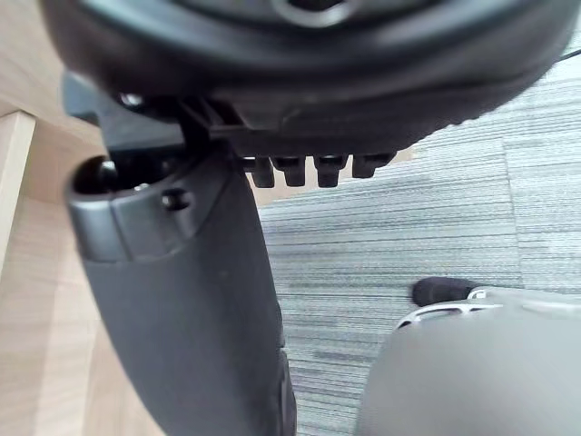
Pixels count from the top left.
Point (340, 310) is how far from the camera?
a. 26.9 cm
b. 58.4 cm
b
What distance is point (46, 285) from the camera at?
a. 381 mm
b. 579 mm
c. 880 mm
b
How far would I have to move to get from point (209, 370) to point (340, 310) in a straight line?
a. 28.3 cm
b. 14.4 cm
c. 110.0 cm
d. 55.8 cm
d
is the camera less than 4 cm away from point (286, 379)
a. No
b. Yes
a
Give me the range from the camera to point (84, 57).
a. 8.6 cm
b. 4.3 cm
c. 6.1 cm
b
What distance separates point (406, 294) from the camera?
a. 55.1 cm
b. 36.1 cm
a
